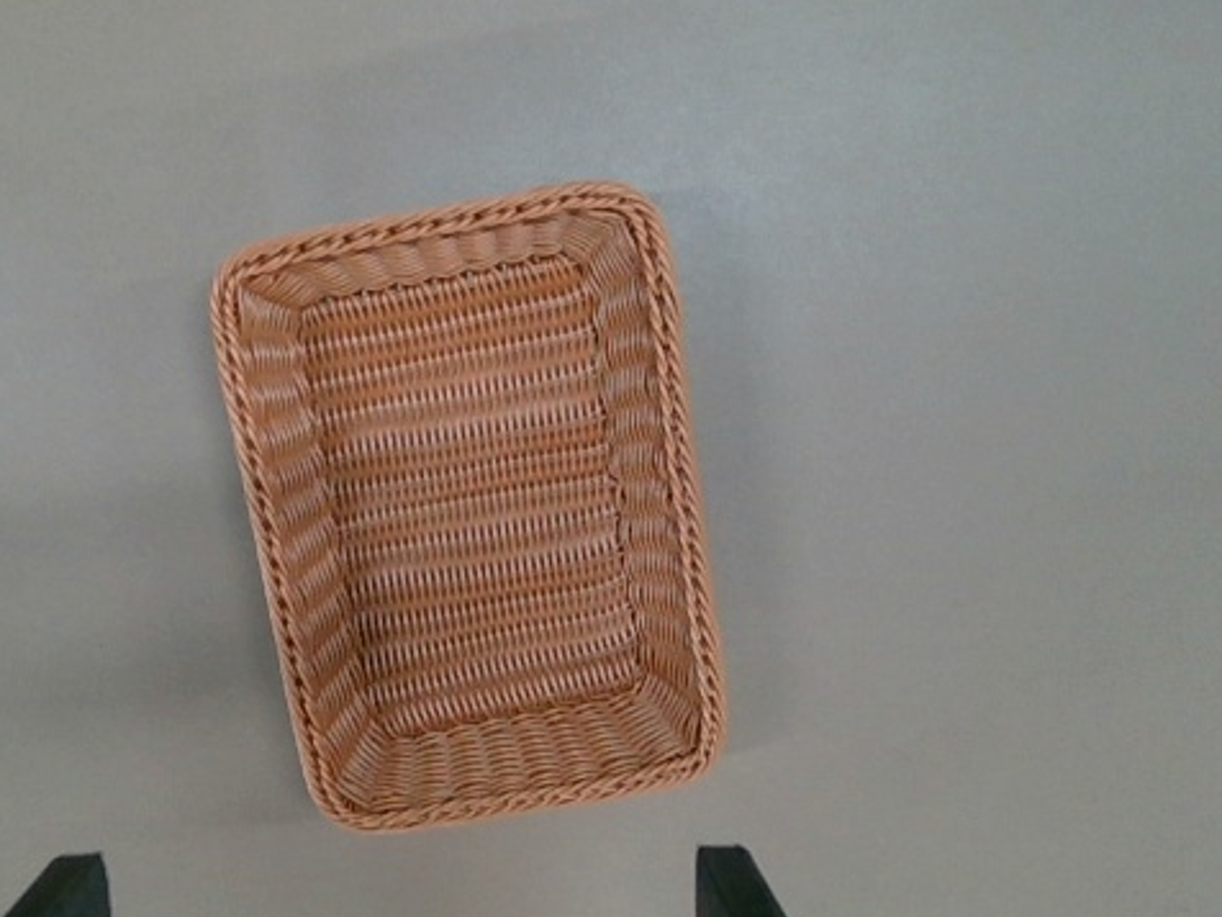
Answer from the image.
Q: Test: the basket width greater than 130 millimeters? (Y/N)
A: Y
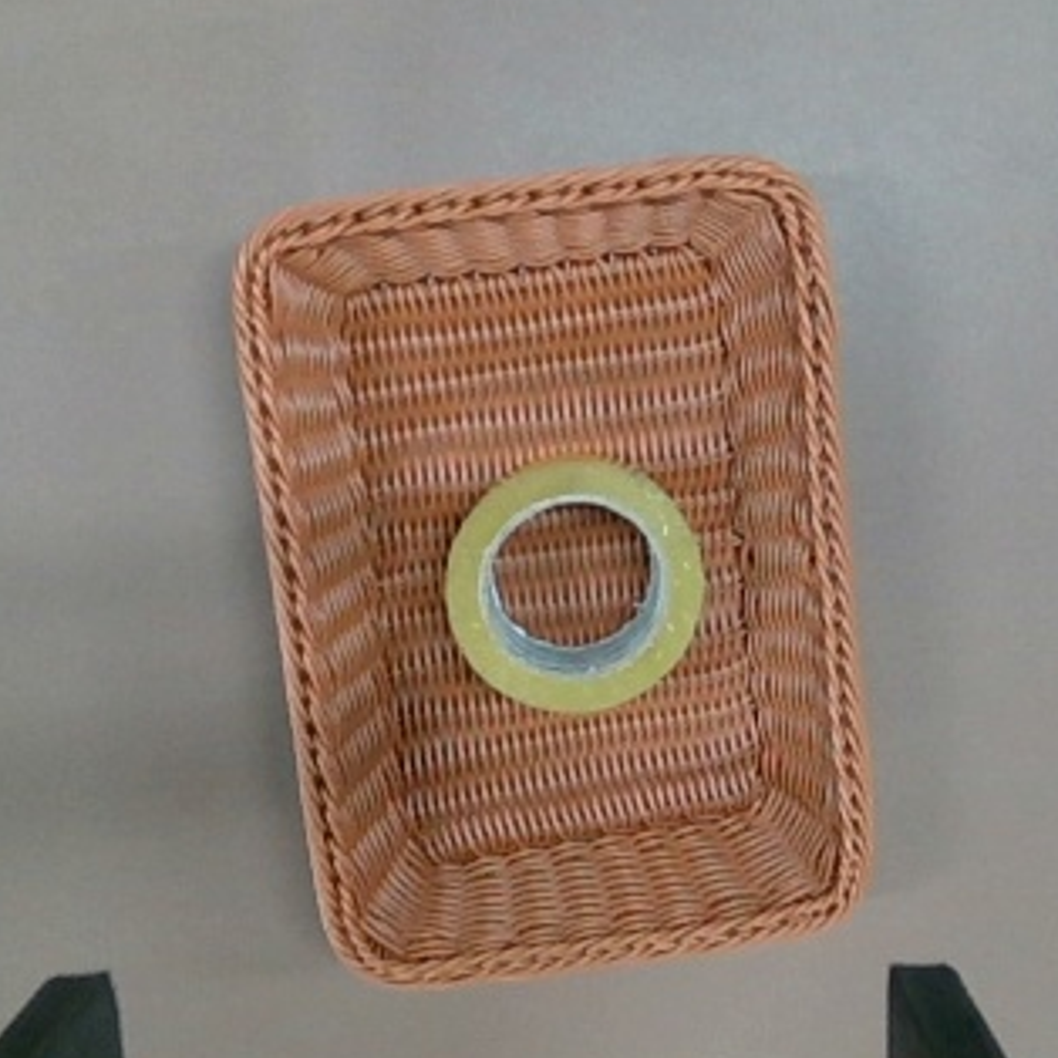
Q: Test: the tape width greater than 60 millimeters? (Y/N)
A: Y
